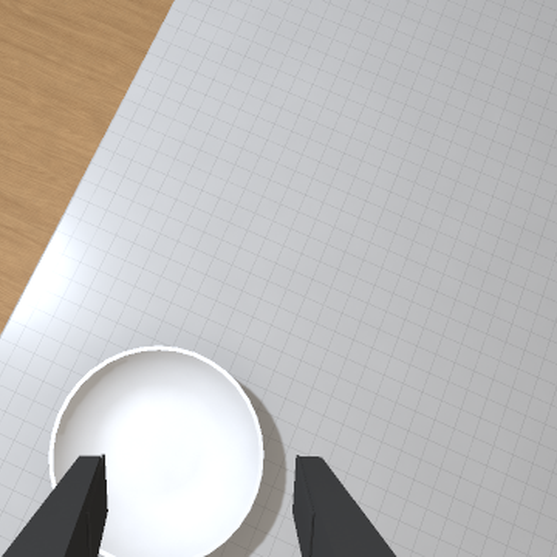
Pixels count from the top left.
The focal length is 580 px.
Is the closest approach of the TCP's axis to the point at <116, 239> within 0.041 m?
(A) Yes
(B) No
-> (B)
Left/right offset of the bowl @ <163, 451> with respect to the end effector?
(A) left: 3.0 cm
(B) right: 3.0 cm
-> (A)
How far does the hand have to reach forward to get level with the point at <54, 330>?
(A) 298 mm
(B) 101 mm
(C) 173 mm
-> (A)
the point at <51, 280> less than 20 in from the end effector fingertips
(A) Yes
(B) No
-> (A)
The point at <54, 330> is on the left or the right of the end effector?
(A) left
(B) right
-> (A)
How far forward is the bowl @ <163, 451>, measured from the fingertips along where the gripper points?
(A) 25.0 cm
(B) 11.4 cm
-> (A)
